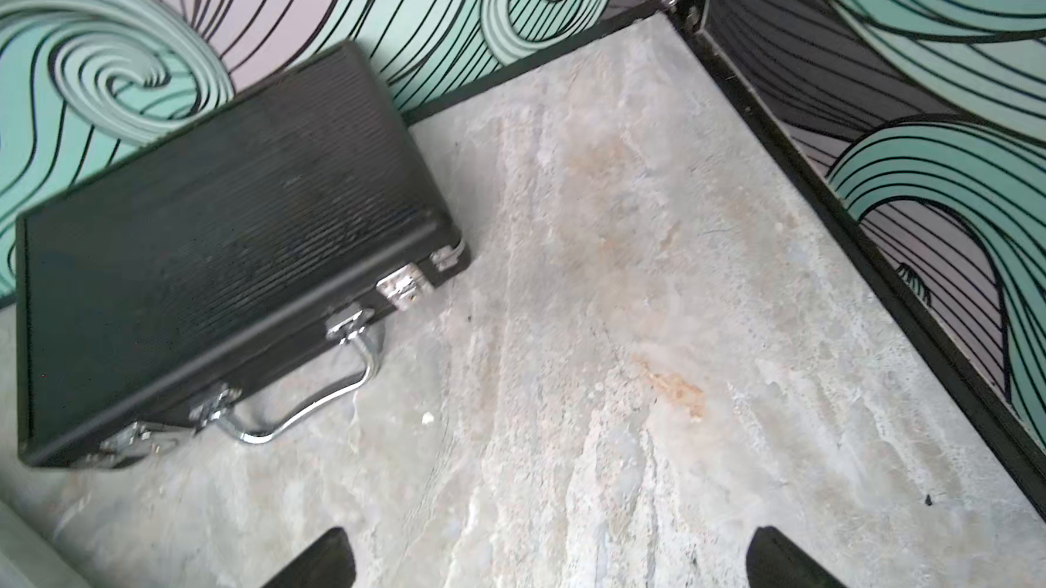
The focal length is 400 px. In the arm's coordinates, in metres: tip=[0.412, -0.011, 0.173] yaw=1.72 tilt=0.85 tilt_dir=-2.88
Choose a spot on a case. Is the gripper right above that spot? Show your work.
Case: at (217, 254)
Where the gripper would land: (580, 517)
Error right in the image ≈ -0.244 m
Error up in the image ≈ 0.154 m
Image right, in the arm's axes = (cos(yaw), sin(yaw)) = (cos(1.72), sin(1.72)) = (-0.149, 0.989)
Image up, in the arm's axes = (-sin(yaw), cos(yaw)) = (-0.989, -0.149)
Move = error right · image right + error up · image up = -0.244 · (-0.149, 0.989) + 0.154 · (-0.989, -0.149) = (-0.116, -0.264) m
Target = tip + move = (0.412, -0.011) + (-0.116, -0.264) = (0.296, -0.275) m
Distance to move = √((-0.116)² + (-0.264)²) = 0.288 m
Lined up (within 0.02 m)? 0.288 ≥ 0.02, so no
